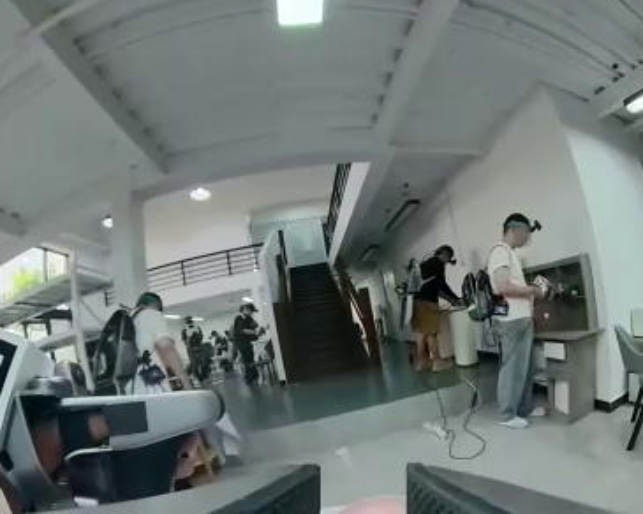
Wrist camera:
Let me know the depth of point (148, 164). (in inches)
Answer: 94.3 in.
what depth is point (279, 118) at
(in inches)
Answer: 97.2 in.
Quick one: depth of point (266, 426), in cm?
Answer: 216.8 cm.
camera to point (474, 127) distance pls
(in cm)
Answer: 268.4 cm.
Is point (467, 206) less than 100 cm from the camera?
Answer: Nope.
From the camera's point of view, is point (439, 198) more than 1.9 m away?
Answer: Yep.
